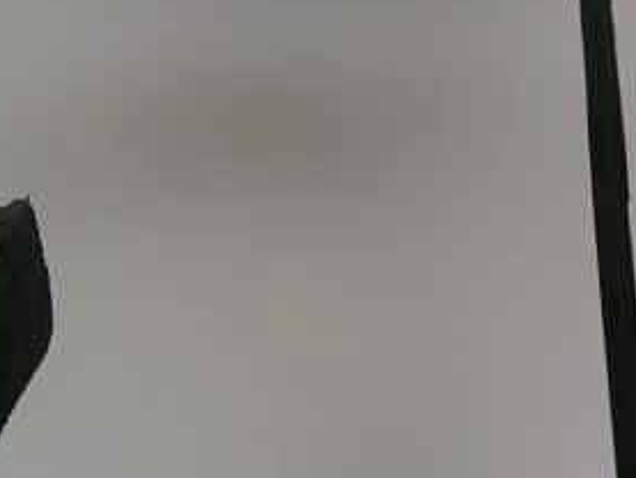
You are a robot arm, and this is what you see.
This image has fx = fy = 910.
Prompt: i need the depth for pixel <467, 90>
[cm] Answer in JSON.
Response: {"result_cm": 49.2}

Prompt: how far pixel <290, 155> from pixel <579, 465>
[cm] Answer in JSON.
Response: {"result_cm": 21.4}

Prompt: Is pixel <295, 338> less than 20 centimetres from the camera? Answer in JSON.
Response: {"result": false}

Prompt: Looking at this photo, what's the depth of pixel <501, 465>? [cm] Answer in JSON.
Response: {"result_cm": 42.2}

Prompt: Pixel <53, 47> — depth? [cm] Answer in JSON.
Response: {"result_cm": 52.0}

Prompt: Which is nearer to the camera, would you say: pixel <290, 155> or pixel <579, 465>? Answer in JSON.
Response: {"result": "pixel <579, 465>"}

